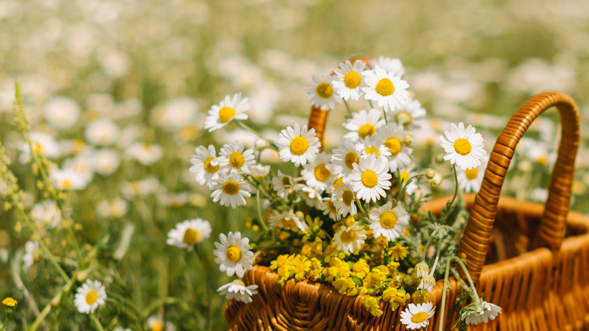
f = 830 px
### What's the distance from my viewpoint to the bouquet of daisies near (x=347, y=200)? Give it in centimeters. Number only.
53.8

